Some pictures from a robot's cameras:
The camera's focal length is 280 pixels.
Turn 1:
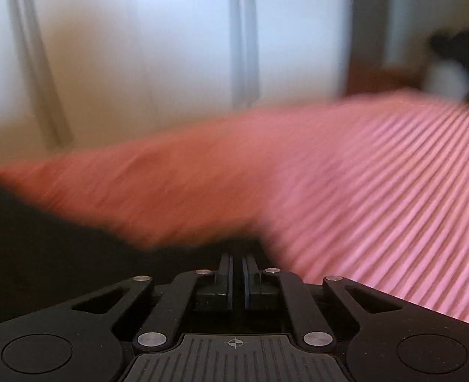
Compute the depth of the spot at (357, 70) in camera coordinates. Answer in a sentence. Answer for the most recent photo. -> Judging by eye, the spot at (357, 70) is 6.5 ft from the camera.
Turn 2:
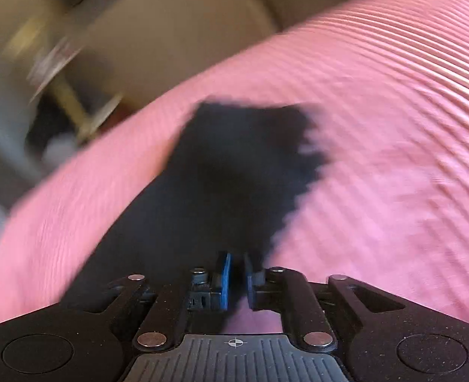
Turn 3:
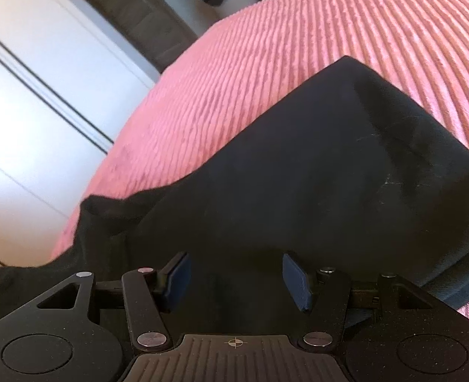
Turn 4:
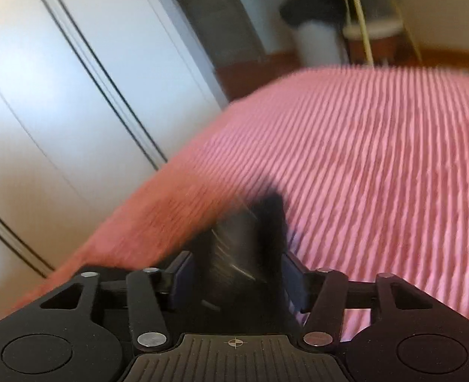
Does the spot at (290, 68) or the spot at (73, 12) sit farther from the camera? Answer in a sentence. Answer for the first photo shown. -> Between the spot at (73, 12) and the spot at (290, 68), the one that lies farther from the camera is the spot at (290, 68).
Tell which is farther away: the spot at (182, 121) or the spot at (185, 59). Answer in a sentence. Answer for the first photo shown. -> Between the spot at (185, 59) and the spot at (182, 121), the one that lies farther from the camera is the spot at (182, 121).
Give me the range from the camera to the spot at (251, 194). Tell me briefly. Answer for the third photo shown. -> The camera depth at the spot at (251, 194) is 0.6 ft.
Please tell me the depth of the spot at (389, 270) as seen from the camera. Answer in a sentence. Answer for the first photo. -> From the lens, the spot at (389, 270) is about 0.6 ft away.
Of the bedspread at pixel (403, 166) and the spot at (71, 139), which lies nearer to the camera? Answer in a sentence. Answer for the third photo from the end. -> Comparing the bedspread at pixel (403, 166) with the spot at (71, 139), the nearer to the camera is the bedspread at pixel (403, 166).
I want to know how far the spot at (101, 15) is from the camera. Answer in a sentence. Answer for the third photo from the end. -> The distance between the lens and the spot at (101, 15) is 4.7 ft.
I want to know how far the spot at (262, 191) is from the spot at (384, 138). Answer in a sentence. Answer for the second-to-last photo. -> The Euclidean distance from the spot at (262, 191) to the spot at (384, 138) measures 0.3 ft.
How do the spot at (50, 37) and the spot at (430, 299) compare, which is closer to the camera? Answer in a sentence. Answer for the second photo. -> Between the spot at (50, 37) and the spot at (430, 299), the one more in the foreground is the spot at (430, 299).
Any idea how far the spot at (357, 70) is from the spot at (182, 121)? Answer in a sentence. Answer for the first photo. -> The distance of the spot at (357, 70) from the spot at (182, 121) is about 5.0 ft.
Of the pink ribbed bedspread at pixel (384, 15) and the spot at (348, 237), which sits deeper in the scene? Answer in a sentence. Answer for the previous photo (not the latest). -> Of the pink ribbed bedspread at pixel (384, 15) and the spot at (348, 237), the more distant from the viewpoint is the pink ribbed bedspread at pixel (384, 15).
